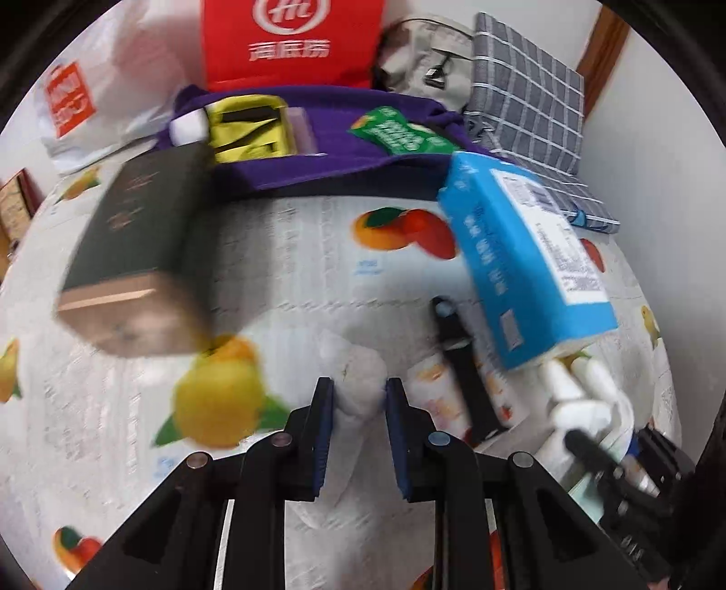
[request] Which is the far one, the point at column 406, row 351 or the point at column 540, row 114?
[reply] The point at column 540, row 114, it's more distant.
[request] What's the as-the-crow-flies distance from the point at column 143, row 227 to the point at column 353, row 208? (Unit: centimeters)
[reply] Somewhere around 15.1cm.
[request] Does the camera see the point at column 379, row 433 from a shorter distance than the point at column 350, row 280? True or false?
[reply] true
